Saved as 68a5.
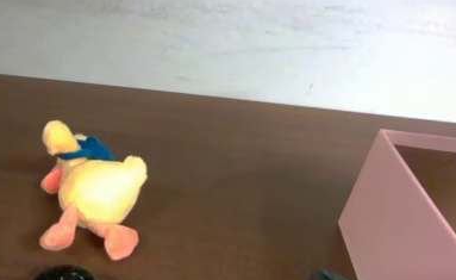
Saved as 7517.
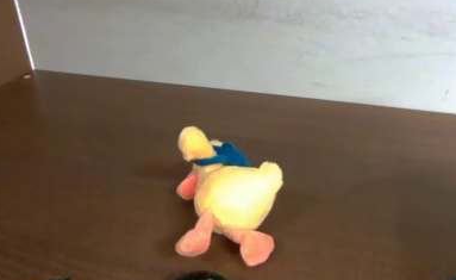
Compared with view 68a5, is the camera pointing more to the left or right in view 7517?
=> left
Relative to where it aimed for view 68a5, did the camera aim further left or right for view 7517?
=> left
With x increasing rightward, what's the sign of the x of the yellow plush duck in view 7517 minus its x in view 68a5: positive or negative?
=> positive
